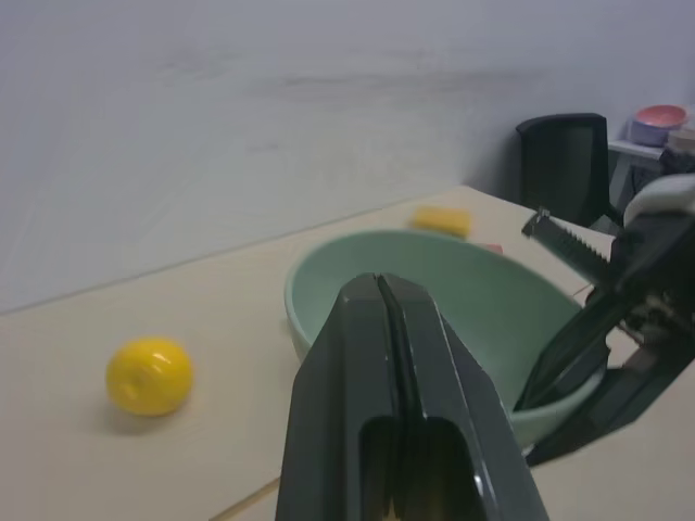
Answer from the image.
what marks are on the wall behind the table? faint grey smudges
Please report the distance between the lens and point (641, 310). 16.4cm
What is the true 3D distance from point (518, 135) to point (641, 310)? 90.3cm
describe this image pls Dark gripper jaws are in front of a pale green bowl that another black gripper is touching at the rim, on a light table with a round yellow object to the left and a black chair in the background.
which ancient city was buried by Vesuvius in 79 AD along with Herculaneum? Pompeii
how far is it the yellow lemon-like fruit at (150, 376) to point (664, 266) 33.9cm
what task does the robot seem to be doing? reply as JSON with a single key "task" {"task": "handling a bowl on a table with two grippers"}
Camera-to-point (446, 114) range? 82.5cm
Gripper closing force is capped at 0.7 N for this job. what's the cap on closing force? The closing force is capped at 0.7 N.
